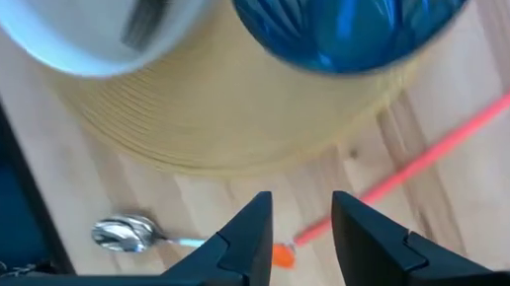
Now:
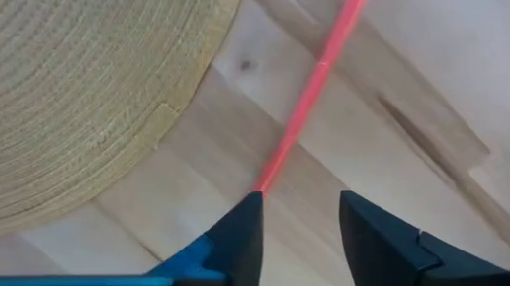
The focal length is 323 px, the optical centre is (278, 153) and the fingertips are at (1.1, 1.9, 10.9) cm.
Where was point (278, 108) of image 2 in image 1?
[358, 187]
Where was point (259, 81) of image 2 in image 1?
[356, 167]
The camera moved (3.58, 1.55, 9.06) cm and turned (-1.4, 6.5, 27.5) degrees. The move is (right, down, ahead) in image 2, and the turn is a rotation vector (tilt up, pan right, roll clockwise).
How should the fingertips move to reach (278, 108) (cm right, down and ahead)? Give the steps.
Match in image 1: (358, 187)
Lens distortion: small
Corrected for the turn = (358, 187) rotated by (1.4, -6.5, -27.5) degrees = (326, 147)
Disparity in x = 326 - 278 = 48 px
Pixels from centre = 326 - 278 = 48 px
Depth = (focal length * move right - pixels from centre * move ahead) / disparity = (323 * 3.58 - 48 * 9.06) / 48 = (1156.34 - 434.88) / 48 = 721.46 / 48 = 15.0 cm
Right of the camera = (x - centre x) * depth / focal length = (278 - 278) * 15.0 / 323 = 0.0 cm
Down from the camera = (y - centre y) * depth / focal length = (108 - 153) * 15.0 / 323 = -2.1 cm
Offset = (right, down, depth) - fingertips = (0.0, -2.1, 15.0) - (1.1, 1.9, 10.9) = (-1.1, -4.0, 4.1) cm
Between the fingers? no
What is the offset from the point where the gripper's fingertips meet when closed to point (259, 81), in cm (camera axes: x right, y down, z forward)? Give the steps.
Match in image 1: (356, 167)
Lens distortion: small
Corrected for the turn = (356, 167) rotated by (1.4, -6.5, -27.5) degrees = (315, 131)
Disparity in x = 315 - 259 = 56 px
Pixels from centre = 315 - 278 = 37 px
Depth = (focal length * move right - pixels from centre * move ahead) / disparity = (323 * 3.58 - 37 * 9.06) / 56 = (1156.34 - 335.22) / 56 = 821.12 / 56 = 14.7 cm
Right of the camera = (x - centre x) * depth / focal length = (259 - 278) * 14.7 / 323 = -0.9 cm
Down from the camera = (y - centre y) * depth / focal length = (81 - 153) * 14.7 / 323 = -3.3 cm
Offset = (right, down, depth) - fingertips = (-0.9, -3.3, 14.7) - (1.1, 1.9, 10.9) = (-2.0, -5.2, 3.8) cm
Between the fingers? no
